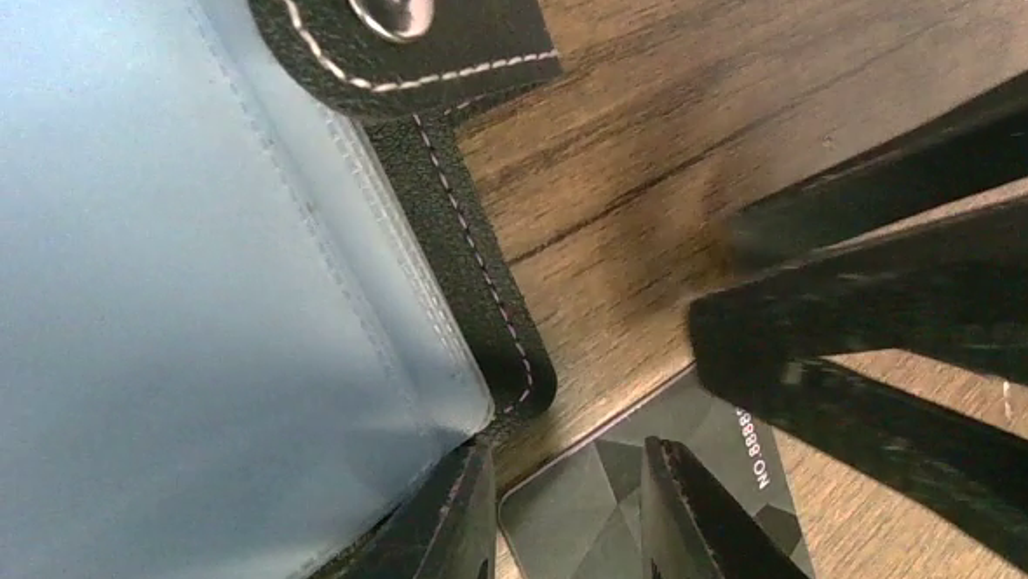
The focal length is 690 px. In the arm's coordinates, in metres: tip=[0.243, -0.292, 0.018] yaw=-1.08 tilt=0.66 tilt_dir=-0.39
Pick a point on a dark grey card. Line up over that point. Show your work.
Dark grey card: at (570, 518)
Where the gripper would land: (534, 463)
Offset right in the image ≈ 0.006 m
Offset up in the image ≈ -0.010 m
Image right, in the arm's axes = (cos(yaw), sin(yaw)) = (cos(-1.08), sin(-1.08)) = (0.471, -0.882)
Image up, in the arm's axes = (-sin(yaw), cos(yaw)) = (0.882, 0.471)
Move = offset right × image right + offset up × image up = 0.006 × (0.471, -0.882) + (-0.010) × (0.882, 0.471) = (-0.006, -0.010) m
Target = tip + move = (0.243, -0.292) + (-0.006, -0.010) = (0.237, -0.302) m
Distance to move = √((-0.006)² + (-0.010)²) = 0.012 m
Lined up already (within 0.02 m)? 0.012 < 0.02, so yes
